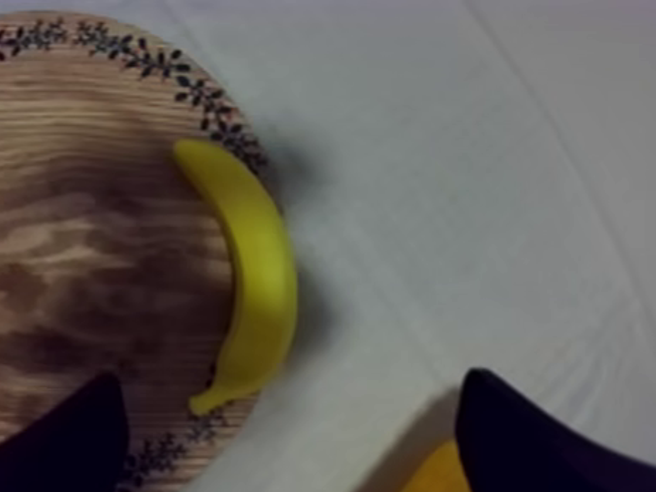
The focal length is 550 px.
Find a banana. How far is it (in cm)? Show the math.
Pixel: (254, 350)
Endpoints: (231, 154), (246, 396)
Span in the image = √((246 − 231)² + (396 − 154)²) = 242 px
Actual span ≈ 12.9 cm
Depth = focal length × actual span ÷ span in the image = 550 × 12.9 ÷ 242 = 29.3 cm
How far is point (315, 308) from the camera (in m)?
0.33
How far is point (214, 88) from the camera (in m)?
0.31
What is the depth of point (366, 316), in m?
0.34
